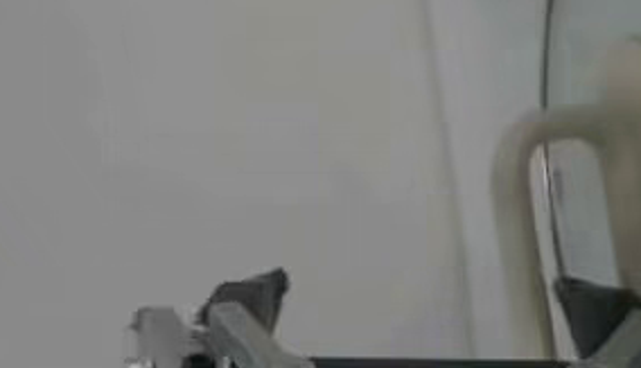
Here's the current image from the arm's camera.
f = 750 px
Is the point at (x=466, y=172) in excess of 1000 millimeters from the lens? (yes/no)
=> no
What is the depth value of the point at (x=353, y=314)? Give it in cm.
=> 57.0 centimeters
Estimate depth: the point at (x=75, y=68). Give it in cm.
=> 56.3 centimeters
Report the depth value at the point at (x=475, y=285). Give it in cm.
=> 53.8 centimeters
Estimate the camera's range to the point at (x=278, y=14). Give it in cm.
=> 56.0 centimeters
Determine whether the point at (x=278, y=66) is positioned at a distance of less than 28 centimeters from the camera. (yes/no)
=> no
